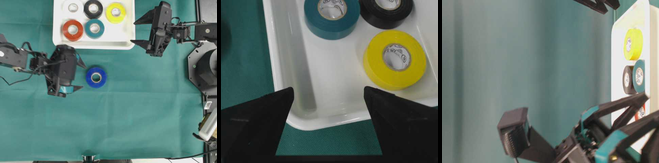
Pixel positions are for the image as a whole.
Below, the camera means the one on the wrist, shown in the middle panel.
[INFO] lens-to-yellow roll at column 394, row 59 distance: 28.3 centimetres
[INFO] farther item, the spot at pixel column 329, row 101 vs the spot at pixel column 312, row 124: the spot at pixel column 329, row 101
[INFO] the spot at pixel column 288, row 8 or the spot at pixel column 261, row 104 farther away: the spot at pixel column 288, row 8
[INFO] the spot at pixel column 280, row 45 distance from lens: 24.5 centimetres
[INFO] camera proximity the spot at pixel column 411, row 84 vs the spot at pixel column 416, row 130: the spot at pixel column 416, row 130
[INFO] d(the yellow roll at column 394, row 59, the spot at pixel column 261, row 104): 21.4 centimetres
